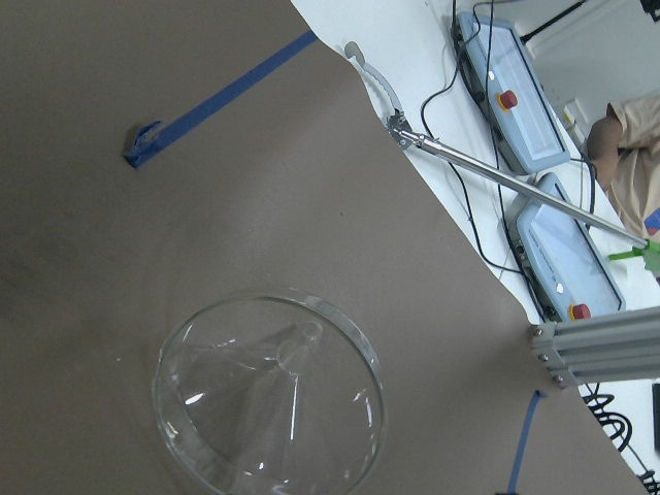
1. Can you measure pixel (417, 426) to pixel (266, 164) (inches)? Digits only.
9
2. pixel (555, 378) or pixel (477, 441) nearer to camera
pixel (477, 441)
3. Estimate the distance between the camera and pixel (417, 426). Give it in inches. Digits only.
14
4. Of pixel (413, 263) and pixel (266, 164), is the latter farther from the camera?
no
5. what's the real distance pixel (434, 146) to pixel (413, 263)
Give it in inches. Digits only.
11
6. Compute the norm of the vector from pixel (403, 95) to pixel (555, 378). Give it in inches. Digits only.
16
7. I'm checking: pixel (434, 146) further than 18 inches from the camera?
yes
